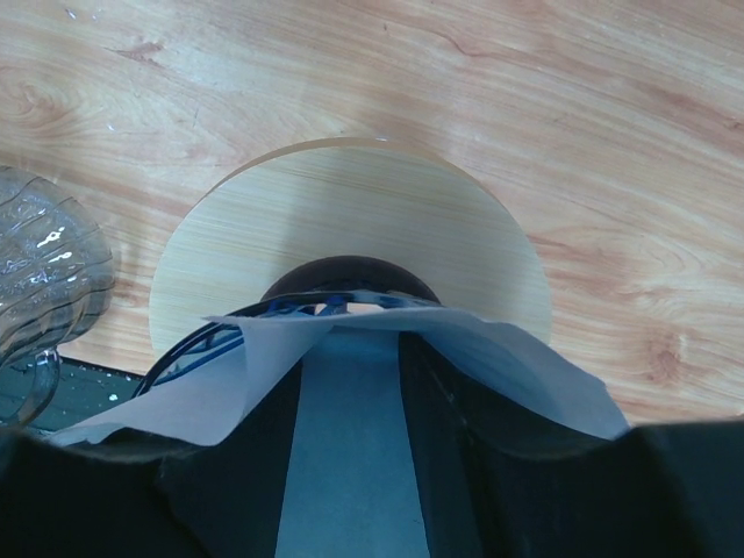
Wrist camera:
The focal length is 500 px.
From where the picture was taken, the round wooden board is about 131 mm away.
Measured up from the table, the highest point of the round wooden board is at 147 mm.
